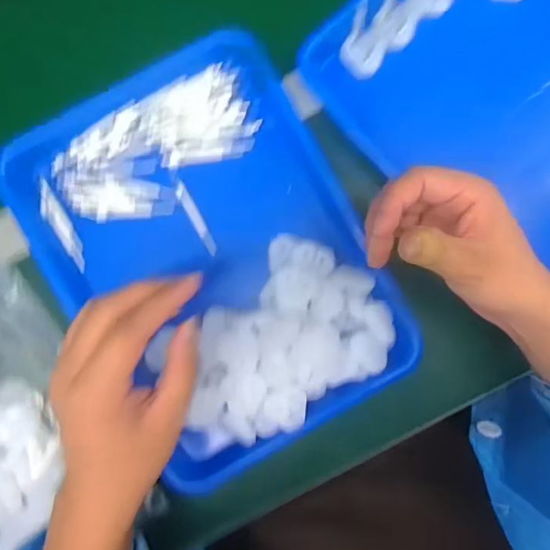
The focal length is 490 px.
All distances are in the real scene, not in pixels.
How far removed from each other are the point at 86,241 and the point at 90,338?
0.170m

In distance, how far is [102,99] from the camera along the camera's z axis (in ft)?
1.433

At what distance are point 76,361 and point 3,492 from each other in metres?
0.211

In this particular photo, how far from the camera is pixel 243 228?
44.8 cm

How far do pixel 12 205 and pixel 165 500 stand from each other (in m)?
0.283

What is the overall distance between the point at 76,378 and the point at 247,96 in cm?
27.2

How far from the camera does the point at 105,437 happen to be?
298mm

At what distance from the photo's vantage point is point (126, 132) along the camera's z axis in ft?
1.422

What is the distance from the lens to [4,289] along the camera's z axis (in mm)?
399

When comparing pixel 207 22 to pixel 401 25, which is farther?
pixel 207 22

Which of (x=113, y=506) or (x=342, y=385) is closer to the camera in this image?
(x=113, y=506)

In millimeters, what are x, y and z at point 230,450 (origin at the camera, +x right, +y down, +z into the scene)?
(-37, 152, 427)

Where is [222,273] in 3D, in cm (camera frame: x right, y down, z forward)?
(-4.7, -0.1, 45.0)

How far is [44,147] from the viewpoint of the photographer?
43.3 centimetres

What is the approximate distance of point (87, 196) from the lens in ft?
1.428

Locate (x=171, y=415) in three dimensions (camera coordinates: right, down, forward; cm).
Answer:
(-6.4, 8.9, 31.5)

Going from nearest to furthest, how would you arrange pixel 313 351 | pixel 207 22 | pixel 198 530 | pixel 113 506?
pixel 113 506, pixel 313 351, pixel 198 530, pixel 207 22

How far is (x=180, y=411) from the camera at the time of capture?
317 mm

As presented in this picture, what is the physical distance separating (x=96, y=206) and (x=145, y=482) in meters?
0.236

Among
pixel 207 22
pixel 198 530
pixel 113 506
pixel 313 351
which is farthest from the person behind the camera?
pixel 207 22

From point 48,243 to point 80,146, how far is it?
8.8 centimetres

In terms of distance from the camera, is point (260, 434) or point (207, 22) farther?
point (207, 22)

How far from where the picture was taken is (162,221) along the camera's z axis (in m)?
0.438
